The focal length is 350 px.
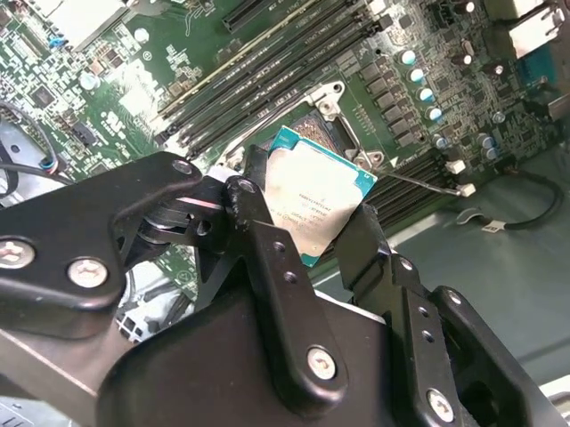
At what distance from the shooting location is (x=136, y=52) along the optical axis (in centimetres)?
21.7

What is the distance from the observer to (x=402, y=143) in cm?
23.9

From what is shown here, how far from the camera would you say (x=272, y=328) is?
66 mm

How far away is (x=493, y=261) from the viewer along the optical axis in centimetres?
20.8

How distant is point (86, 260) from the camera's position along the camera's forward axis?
2.45 inches

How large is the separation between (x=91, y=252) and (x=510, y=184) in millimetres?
266

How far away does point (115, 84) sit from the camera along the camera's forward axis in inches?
8.87

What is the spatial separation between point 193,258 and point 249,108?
13.1cm

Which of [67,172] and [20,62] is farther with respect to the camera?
[67,172]

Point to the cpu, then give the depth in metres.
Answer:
[321, 191], 0.143 metres

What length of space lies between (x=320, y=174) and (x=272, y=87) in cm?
11.0

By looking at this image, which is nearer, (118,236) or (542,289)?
(118,236)

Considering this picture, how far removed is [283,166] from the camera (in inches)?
5.43

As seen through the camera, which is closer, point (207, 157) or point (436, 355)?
point (436, 355)

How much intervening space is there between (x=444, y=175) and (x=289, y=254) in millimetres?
206

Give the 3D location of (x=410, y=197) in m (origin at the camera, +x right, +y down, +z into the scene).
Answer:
(0.094, -0.010, 0.262)

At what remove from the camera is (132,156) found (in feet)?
0.810

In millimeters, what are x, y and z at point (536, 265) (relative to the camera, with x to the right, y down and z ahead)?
(137, 29, 189)
